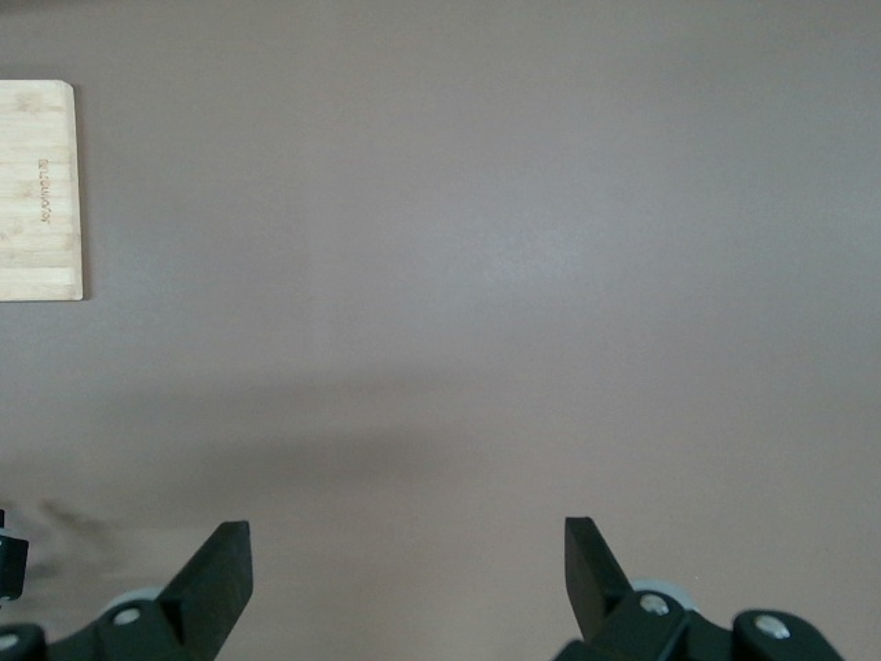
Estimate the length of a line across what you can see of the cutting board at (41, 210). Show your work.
Real size ≈ 23.7 cm
Edges: (41, 81), (41, 299)
Apparent size = 299 - 81 = 218 px
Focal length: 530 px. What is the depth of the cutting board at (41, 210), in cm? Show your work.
Distance = focal length * real size / apparent size = 530 * 23.7 / 218 = 57.6 cm
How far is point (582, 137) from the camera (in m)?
0.594
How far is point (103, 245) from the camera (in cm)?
60.1
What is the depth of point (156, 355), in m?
0.608
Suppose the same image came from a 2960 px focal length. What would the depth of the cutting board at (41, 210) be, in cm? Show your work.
Distance = focal length * real size / apparent size = 2960 * 23.7 / 218 = 321.8 cm
